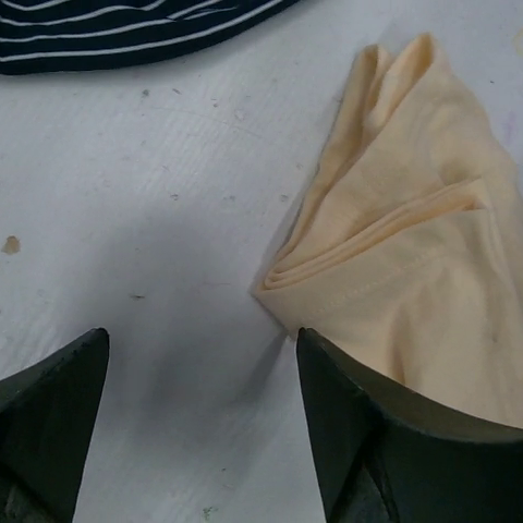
The sideways correction needed to align the end effector with the cloth seen at 15,37 is 0.060 metres left.
Along the gripper's pointing direction, the cloth seen at 15,37 lies ahead of the fingertips by 0.066 metres.
